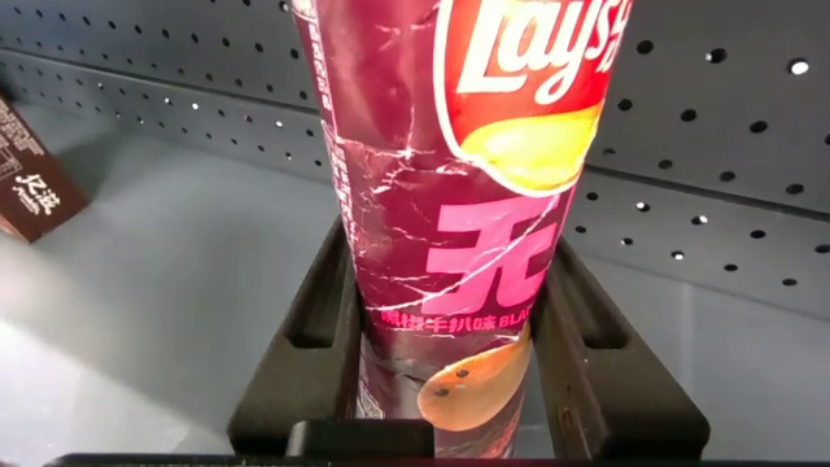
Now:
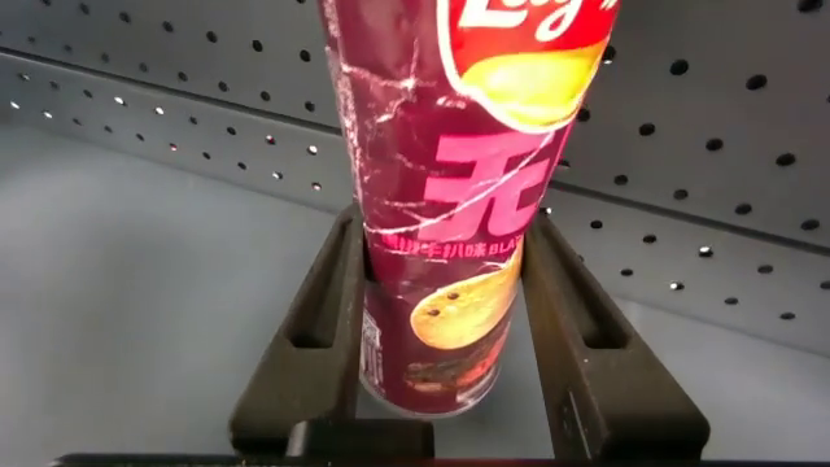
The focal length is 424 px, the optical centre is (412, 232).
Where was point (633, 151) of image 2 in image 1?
[677, 135]
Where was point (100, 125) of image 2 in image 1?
[204, 133]
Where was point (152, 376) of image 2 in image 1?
[255, 339]
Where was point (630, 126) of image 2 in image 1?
[672, 113]
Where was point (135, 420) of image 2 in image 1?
[244, 372]
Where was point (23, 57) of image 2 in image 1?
[148, 82]
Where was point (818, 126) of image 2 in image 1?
out of view
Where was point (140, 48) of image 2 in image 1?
[238, 68]
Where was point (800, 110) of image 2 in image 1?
out of view
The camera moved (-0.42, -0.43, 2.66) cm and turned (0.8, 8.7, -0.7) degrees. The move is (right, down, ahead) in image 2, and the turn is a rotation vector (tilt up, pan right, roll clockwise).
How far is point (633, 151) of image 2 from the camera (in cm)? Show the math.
Same point in image 1: (677, 135)
Lens distortion: small
Corrected for the turn = (677, 135) rotated by (-0.8, -8.7, 0.7) degrees = (595, 151)
Parallax in x = 595 - 633 = -38 px
Pixels from centre = 595 - 412 = 183 px
Depth = (focal length × move right - pixels from centre × move ahead) / parallax = (424 × (-0.42) - 183 × 2.66) / (-38) = (-178.08 - 486.78) / (-38) = -664.86 / (-38) = 17.5 cm
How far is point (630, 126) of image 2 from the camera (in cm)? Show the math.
Same point in image 1: (672, 113)
Lens distortion: small
Corrected for the turn = (672, 113) rotated by (-0.8, -8.7, 0.7) degrees = (591, 131)
Parallax in x = 591 - 630 = -39 px
Pixels from centre = 591 - 412 = 179 px
Depth = (focal length × move right - pixels from centre × move ahead) / parallax = (424 × (-0.42) - 179 × 2.66) / (-39) = (-178.08 - 476.14) / (-39) = -654.22 / (-39) = 16.8 cm
